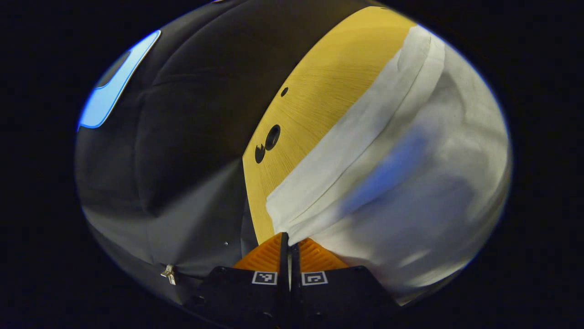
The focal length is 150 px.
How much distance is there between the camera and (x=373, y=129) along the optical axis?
0.313 ft

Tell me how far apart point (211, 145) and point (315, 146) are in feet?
0.914

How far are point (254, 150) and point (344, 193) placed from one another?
28.4 cm

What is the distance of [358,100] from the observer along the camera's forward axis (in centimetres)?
10.9

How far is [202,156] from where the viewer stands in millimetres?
321

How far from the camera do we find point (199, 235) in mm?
344

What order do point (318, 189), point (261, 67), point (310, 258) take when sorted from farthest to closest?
point (261, 67), point (318, 189), point (310, 258)

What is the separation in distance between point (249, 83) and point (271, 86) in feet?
0.189

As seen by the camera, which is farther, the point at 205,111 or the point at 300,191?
the point at 205,111

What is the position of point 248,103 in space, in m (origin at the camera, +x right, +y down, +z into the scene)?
(-0.098, -0.165, 0.296)

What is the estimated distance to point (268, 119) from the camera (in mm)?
324

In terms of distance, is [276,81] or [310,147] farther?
[276,81]

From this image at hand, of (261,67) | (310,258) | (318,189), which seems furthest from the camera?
(261,67)

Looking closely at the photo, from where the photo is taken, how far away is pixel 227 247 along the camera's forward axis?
38.7 cm

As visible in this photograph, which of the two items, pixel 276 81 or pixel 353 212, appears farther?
pixel 276 81

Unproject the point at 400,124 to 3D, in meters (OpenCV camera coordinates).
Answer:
(0.075, -0.033, 0.076)

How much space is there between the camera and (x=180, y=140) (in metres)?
0.250

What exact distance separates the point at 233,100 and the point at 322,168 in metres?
0.262

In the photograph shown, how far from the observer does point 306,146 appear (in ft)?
0.564

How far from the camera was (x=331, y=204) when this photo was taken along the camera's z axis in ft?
0.370

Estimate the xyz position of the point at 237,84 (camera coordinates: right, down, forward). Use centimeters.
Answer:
(-11.2, -19.4, 24.2)

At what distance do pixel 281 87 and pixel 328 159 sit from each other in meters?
0.296
